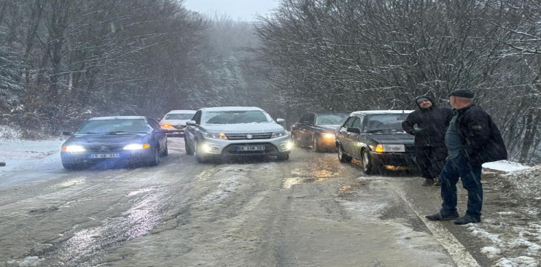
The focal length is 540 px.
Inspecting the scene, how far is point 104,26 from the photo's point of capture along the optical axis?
96.9 feet

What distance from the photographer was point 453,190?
6.23m

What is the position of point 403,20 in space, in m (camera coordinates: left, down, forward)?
(-4.35, -3.68, 17.82)

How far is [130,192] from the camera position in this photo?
858cm

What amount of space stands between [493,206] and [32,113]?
2090 cm

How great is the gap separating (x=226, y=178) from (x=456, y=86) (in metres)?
9.97

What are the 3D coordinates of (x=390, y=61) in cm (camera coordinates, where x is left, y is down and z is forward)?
(-420, -251, 1907)

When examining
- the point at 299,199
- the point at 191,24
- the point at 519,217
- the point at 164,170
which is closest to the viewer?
the point at 519,217

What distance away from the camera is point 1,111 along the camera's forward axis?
2253cm

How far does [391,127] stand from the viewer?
11.6m

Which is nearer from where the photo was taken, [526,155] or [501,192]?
[501,192]

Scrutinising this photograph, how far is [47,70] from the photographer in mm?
27254

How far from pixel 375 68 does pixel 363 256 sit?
15.2 metres

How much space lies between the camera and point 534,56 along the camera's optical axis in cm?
1339

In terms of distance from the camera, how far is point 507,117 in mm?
19876

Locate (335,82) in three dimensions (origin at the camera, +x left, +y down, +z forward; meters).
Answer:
(-2.65, -2.06, 22.14)

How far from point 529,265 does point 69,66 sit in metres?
28.3

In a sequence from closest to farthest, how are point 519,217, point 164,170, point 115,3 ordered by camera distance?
point 519,217 < point 164,170 < point 115,3

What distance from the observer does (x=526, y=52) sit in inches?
471

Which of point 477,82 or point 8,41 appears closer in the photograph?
point 477,82

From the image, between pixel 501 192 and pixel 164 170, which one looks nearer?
pixel 501 192

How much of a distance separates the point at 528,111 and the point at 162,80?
32.3 m

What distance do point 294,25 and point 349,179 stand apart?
1788cm
